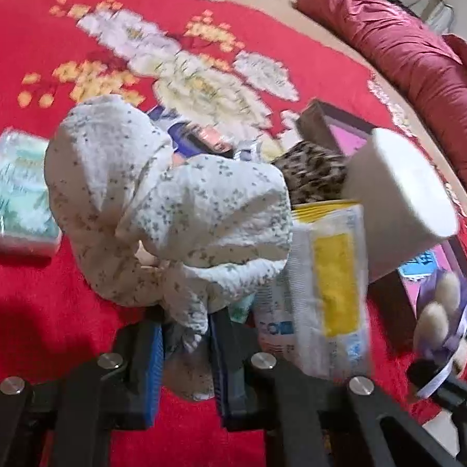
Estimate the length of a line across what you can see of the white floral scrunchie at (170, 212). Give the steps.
Actual size ≈ 7.3 cm
Edge pixels: (45, 179), (251, 295)
Apparent size = √((251 − 45)² + (295 − 179)²) = 236 px
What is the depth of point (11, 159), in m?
0.17
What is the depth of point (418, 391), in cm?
13.4
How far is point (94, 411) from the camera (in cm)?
5.8
